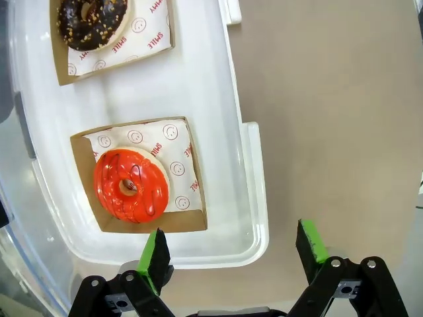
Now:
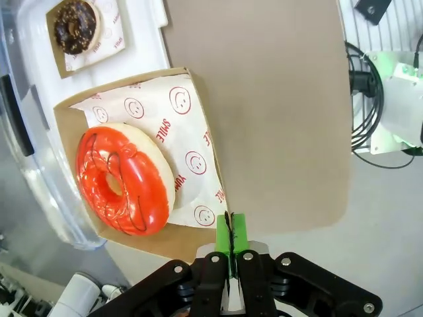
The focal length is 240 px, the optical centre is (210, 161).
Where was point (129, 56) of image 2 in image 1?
[171, 62]
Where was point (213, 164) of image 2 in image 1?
moved
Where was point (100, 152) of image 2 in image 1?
moved
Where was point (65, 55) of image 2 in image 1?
[70, 51]
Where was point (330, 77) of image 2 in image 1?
[410, 118]
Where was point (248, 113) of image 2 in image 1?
[325, 158]
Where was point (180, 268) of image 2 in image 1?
on the gripper
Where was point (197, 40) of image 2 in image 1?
[273, 53]
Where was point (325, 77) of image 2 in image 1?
[406, 117]
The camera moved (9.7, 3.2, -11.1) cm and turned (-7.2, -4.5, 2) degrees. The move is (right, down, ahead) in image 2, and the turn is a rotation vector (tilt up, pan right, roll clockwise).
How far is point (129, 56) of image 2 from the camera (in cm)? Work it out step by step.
Same point in image 1: (171, 62)
Lens distortion: too large to triangulate
Depth by eye ≈ 33.2 cm
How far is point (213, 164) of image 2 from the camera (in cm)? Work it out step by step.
Same point in image 1: it moved, so can't triangulate
Depth by eye ≈ 15.3 cm
